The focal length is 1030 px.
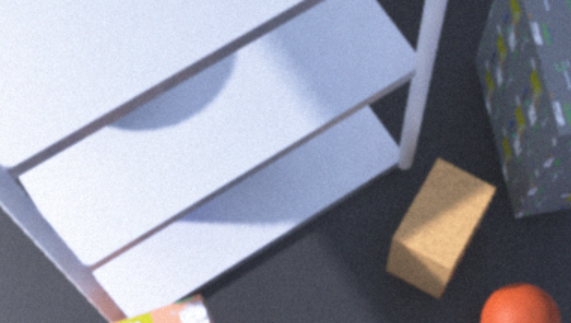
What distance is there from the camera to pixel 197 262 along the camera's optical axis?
0.900 meters

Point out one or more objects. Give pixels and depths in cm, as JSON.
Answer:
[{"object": "box", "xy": [439, 227], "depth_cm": 81.4}]

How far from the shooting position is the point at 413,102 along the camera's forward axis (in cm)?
80.5

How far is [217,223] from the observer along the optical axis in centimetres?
91.2

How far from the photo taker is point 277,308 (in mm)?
896

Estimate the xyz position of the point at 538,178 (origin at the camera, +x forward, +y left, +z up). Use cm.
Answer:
(82.2, -20.4, -1.3)

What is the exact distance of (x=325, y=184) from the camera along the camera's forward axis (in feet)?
3.024

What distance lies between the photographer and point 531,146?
823 mm

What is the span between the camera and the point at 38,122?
546mm

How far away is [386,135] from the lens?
936 millimetres
